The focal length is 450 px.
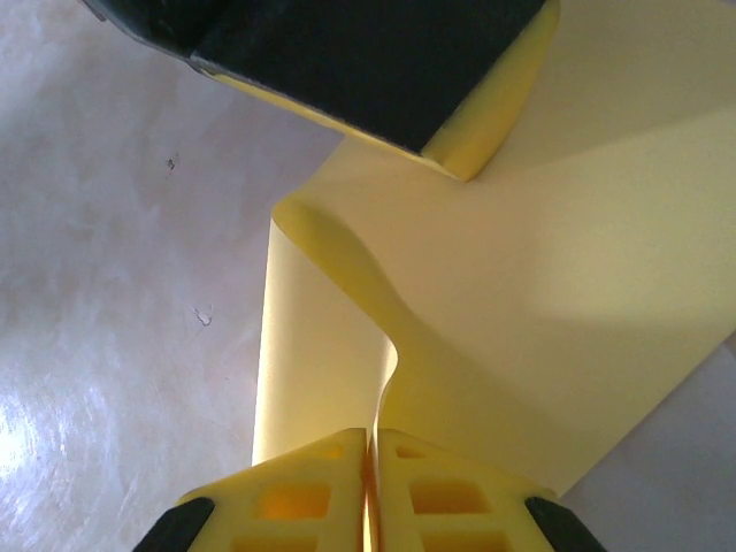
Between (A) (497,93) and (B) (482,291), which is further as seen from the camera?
(B) (482,291)

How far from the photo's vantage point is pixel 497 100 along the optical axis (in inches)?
3.13

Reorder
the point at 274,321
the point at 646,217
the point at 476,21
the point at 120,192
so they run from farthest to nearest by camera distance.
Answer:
the point at 120,192
the point at 274,321
the point at 646,217
the point at 476,21

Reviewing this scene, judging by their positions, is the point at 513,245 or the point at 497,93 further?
the point at 513,245

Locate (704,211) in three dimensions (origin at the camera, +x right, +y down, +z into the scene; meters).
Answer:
(0.069, -0.014, 0.092)

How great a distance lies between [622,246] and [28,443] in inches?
7.52

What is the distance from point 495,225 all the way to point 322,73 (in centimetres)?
6.0

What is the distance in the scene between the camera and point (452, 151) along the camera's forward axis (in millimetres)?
80

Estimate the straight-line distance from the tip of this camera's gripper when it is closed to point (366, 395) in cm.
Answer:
1.9

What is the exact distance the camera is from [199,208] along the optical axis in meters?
0.14

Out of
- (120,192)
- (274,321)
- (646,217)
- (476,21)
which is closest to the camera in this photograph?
(476,21)

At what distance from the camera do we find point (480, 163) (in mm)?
104

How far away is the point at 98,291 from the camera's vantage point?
0.506 ft

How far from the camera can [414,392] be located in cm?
10.7

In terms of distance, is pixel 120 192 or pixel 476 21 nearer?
pixel 476 21

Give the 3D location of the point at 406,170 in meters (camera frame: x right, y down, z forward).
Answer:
(0.010, -0.029, 0.119)

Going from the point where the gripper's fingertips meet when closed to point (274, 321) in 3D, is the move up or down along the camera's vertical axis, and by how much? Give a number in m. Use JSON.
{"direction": "up", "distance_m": 0.024}

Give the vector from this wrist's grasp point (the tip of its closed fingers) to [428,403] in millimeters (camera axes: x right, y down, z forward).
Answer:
(13, -7, 12)

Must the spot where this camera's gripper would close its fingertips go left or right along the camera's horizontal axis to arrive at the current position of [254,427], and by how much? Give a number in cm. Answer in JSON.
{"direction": "left", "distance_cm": 3.1}

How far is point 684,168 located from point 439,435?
0.08 metres

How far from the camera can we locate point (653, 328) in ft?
0.30

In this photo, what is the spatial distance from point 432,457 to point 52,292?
0.16 metres

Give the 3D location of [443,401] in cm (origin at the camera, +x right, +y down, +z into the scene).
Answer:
(1.7, 2.8, 10.4)

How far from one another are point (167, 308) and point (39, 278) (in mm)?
66

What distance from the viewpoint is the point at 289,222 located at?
130 mm

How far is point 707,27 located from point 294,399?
12.9 centimetres

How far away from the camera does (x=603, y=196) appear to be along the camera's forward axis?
0.328 ft
